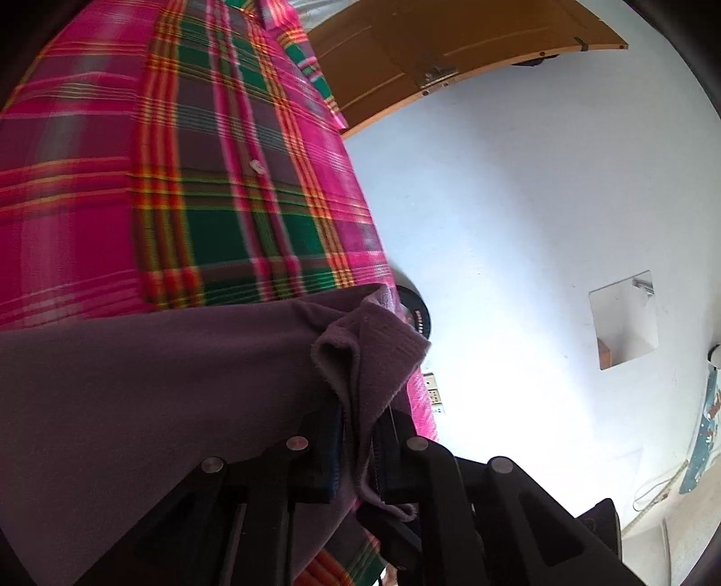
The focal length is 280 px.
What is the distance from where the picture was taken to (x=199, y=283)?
125 millimetres

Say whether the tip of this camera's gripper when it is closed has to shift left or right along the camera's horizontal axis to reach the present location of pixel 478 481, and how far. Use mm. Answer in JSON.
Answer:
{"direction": "right", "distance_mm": 37}

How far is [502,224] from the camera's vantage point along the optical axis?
1062 millimetres

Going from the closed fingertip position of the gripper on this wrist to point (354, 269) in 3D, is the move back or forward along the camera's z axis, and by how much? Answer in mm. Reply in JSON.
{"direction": "forward", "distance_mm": 123}

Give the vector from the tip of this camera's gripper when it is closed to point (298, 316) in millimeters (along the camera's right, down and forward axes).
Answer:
(-33, -35, 24)

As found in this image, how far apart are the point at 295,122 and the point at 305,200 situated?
0.363 ft

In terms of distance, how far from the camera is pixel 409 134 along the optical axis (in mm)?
1140

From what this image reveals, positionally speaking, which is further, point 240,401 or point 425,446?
point 240,401

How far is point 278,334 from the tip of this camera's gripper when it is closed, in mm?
50

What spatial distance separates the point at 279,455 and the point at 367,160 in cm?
150.0

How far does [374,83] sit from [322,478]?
4.383ft

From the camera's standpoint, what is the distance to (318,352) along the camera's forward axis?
11.6cm

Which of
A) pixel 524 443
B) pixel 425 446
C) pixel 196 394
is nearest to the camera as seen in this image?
pixel 425 446

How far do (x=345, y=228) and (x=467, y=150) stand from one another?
114.7cm

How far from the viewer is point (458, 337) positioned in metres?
1.311

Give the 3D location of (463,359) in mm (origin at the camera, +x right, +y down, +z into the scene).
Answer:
(537, 215, 1327)

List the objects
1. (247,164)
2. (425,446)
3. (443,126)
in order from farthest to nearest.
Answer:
(443,126) > (247,164) > (425,446)

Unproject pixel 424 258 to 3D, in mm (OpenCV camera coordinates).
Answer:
(326, -284, 1293)

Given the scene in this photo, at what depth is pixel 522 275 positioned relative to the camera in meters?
1.077

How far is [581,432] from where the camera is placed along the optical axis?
103.8cm

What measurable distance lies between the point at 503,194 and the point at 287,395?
125.6 centimetres

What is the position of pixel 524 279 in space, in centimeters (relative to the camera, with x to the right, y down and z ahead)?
(75.1, -16.7, 107.7)

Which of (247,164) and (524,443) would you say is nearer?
(247,164)

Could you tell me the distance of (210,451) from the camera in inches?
3.91

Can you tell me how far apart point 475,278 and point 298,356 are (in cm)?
121.5

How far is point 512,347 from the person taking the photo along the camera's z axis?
1182mm
